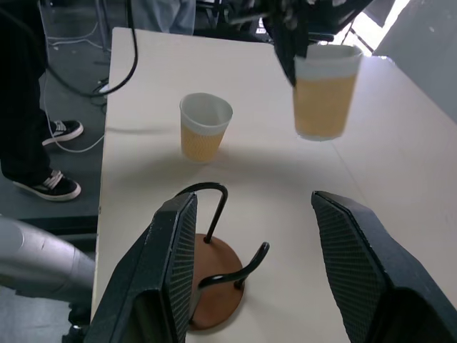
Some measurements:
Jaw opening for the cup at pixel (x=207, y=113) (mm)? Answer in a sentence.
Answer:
The estimated width of the cup at pixel (x=207, y=113) is 62 mm.
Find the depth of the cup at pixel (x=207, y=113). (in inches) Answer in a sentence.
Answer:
The distance from the camera to the cup at pixel (x=207, y=113) is 16.0 in.
